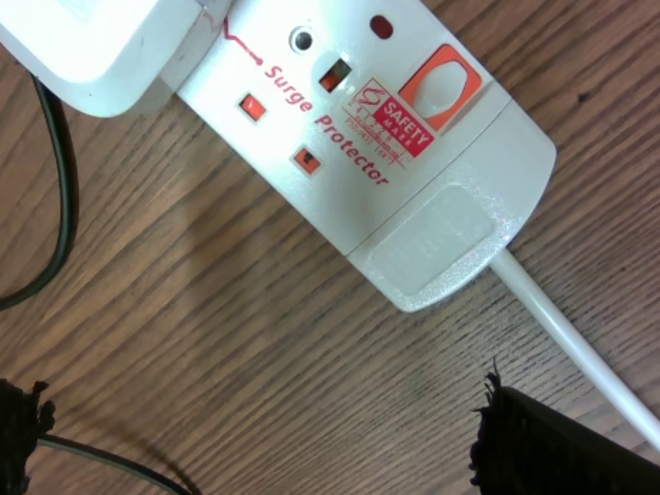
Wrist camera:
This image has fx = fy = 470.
Q: Gripper aimed at the white plug block located at [101, 40], within 3 centimeters? Return a boolean.
A: False
Q: How do I reposition the tool tip sideways and up or down so it's aimed at the socket located at [382, 141]? In cm, please. Round it. Use signs: + is right and down.
A: 3, -4
Q: Tell me how much farther the gripper must advance to line up with the socket located at [382, 141]. In cm, please. Round it.
A: 6
